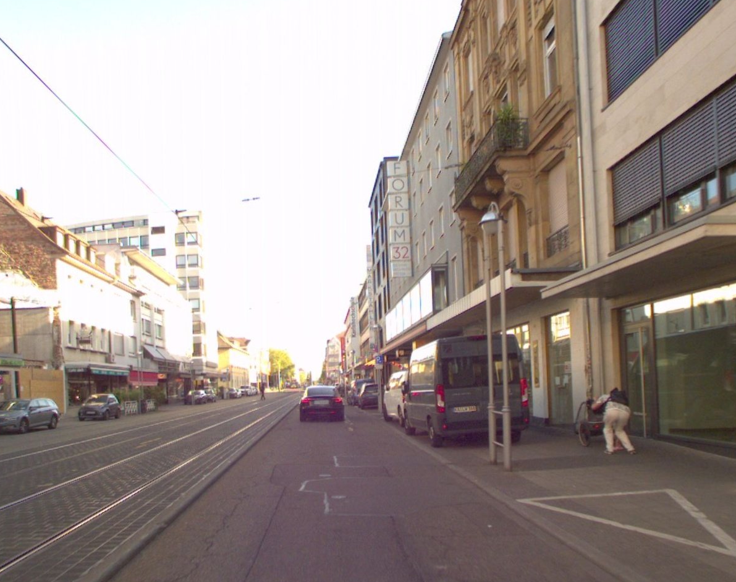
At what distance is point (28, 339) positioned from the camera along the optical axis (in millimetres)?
36305

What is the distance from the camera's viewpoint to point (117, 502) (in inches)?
280

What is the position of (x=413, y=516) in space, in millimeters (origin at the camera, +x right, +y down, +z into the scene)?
(493, 2531, 6581)

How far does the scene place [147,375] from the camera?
50.2 m

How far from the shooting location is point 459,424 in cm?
1305

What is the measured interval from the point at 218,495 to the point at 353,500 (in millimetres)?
1902

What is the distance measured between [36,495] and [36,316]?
33.4m

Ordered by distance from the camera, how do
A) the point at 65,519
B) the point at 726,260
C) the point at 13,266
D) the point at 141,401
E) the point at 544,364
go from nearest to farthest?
the point at 65,519, the point at 726,260, the point at 544,364, the point at 13,266, the point at 141,401

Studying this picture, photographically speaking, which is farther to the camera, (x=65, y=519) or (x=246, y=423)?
(x=246, y=423)

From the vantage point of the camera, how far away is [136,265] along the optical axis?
5974 centimetres

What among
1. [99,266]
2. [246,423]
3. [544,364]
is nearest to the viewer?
[544,364]

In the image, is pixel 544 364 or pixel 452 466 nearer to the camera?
pixel 452 466

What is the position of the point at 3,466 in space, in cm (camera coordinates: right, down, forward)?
(-741, 347, 1109)

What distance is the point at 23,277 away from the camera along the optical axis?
37221mm

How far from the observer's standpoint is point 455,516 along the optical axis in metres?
6.66

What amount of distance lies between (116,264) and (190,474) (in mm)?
46693

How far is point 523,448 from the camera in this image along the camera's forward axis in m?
12.2

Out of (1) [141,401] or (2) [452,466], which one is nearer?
(2) [452,466]

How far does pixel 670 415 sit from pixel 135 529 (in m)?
10.5

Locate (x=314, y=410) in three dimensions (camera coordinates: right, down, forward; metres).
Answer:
(-2.18, 4.67, 23.09)

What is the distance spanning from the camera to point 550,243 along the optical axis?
17987mm

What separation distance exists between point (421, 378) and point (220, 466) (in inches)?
235

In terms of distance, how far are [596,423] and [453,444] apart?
3.19m
